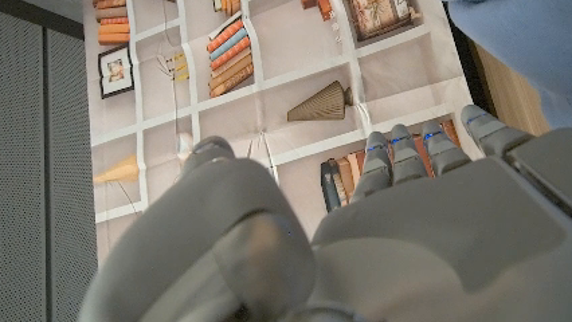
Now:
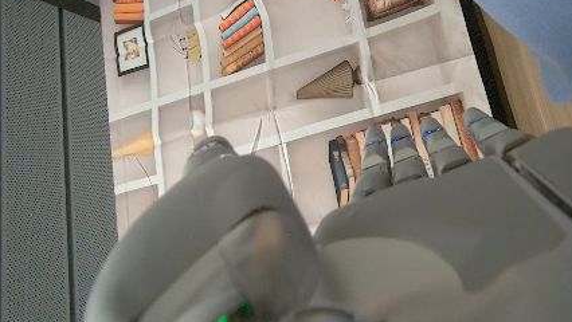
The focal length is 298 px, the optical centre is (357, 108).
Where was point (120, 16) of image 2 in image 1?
[104, 37]
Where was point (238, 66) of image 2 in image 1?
[226, 87]
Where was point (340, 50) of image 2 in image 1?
[331, 70]
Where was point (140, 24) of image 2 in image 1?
[125, 46]
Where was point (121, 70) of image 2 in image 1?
[105, 92]
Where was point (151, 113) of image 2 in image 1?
[135, 136]
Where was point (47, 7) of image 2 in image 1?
[30, 26]
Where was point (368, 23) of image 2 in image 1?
[359, 43]
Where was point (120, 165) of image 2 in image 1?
[102, 192]
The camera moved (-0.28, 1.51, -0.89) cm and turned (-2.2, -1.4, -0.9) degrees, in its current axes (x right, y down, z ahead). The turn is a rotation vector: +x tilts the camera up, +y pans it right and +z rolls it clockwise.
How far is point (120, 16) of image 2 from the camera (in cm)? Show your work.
In image 1: (104, 37)
Lens distortion: small, but non-square pixels can throw off triangulation
Depth: about 74.4 cm
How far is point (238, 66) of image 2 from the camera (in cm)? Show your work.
In image 1: (226, 87)
Lens distortion: small
With the camera's turn undone = (226, 87) rotated by (2.2, 1.4, 0.9) degrees = (235, 74)
Disparity in y = 74 - 66 = 8 px, too small to triangulate
Depth: about 64.8 cm
